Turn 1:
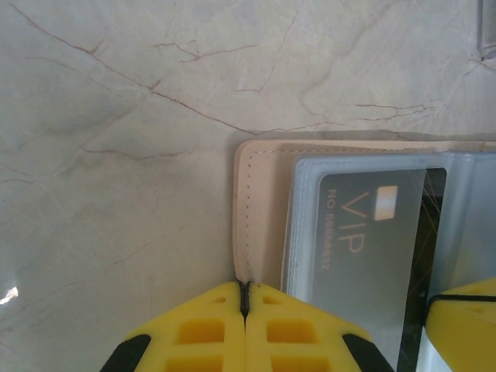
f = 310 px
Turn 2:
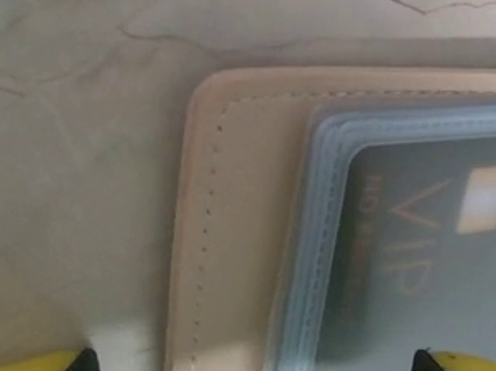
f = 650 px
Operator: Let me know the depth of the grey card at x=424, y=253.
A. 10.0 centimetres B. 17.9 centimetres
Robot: A
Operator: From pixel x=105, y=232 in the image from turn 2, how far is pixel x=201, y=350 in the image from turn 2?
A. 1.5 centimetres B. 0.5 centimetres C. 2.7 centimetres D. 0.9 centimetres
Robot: C
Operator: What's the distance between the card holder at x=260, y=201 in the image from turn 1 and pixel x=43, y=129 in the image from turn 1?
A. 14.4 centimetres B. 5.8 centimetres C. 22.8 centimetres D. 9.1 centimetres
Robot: B
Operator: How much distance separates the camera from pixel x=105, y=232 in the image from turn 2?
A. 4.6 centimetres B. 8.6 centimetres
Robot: B
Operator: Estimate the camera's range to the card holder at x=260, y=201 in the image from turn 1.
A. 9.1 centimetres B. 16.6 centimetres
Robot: A
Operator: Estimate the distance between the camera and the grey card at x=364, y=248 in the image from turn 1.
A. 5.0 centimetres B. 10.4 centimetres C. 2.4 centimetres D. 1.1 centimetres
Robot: B
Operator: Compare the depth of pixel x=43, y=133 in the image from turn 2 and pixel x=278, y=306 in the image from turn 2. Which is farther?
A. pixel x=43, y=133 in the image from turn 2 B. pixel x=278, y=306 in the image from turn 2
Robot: B
